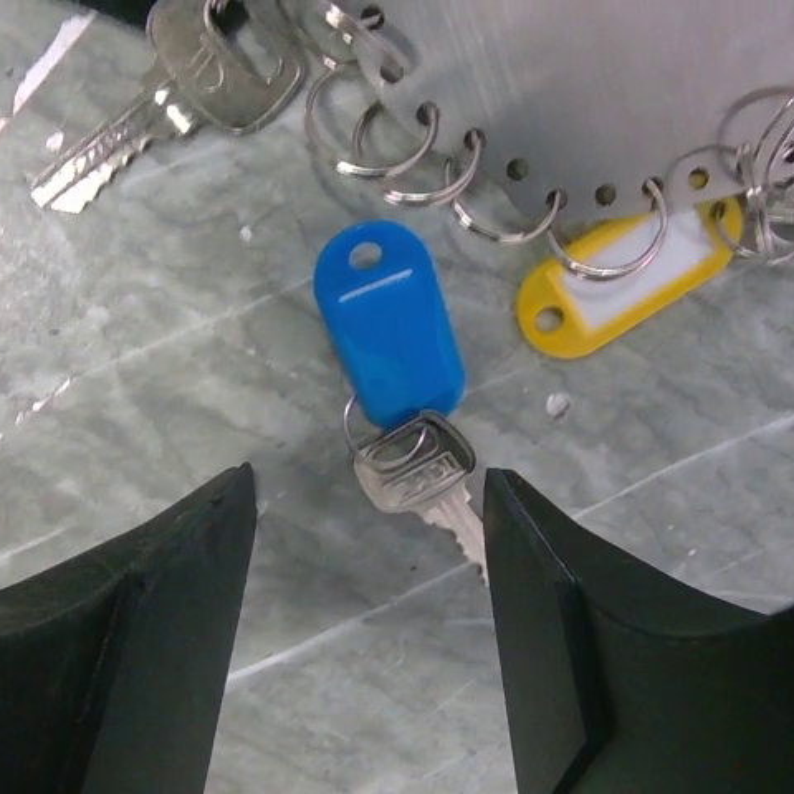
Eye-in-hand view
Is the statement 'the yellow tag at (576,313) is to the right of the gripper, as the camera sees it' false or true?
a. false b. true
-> b.
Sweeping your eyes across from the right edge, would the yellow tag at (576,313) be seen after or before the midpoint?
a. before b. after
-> a.
